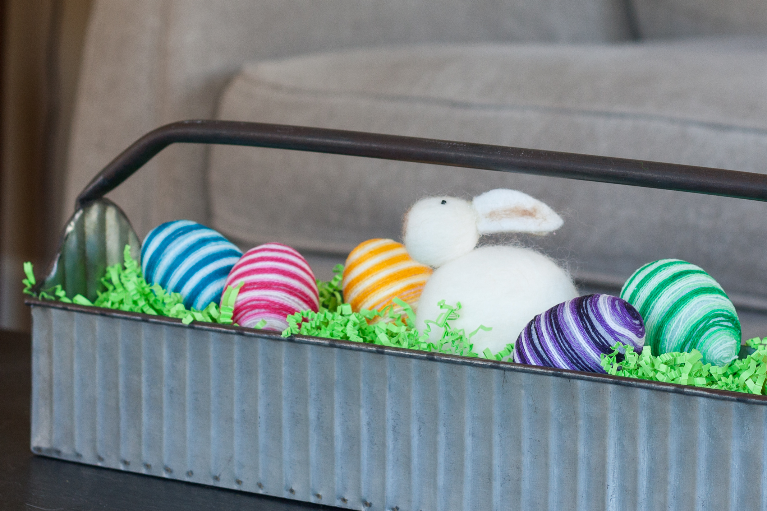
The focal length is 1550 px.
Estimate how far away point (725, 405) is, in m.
0.661
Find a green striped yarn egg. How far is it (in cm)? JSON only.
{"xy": [684, 311], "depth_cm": 73.8}
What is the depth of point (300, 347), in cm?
74.5
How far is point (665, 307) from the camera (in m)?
0.745
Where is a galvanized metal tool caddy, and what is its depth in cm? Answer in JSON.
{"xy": [539, 413], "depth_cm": 69.8}
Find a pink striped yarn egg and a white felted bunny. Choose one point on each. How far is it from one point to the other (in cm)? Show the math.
Pink striped yarn egg: at (272, 286), depth ≈ 79.1 cm
White felted bunny: at (486, 268), depth ≈ 75.1 cm
Offset in the image plane ≈ 11.0 cm
Depth offset = 79.1 − 75.1 = 4.0 cm
Total distance = √(offset in the image plane² + depth offset²) = √(11.0² + 4.0²) = 11.7 cm
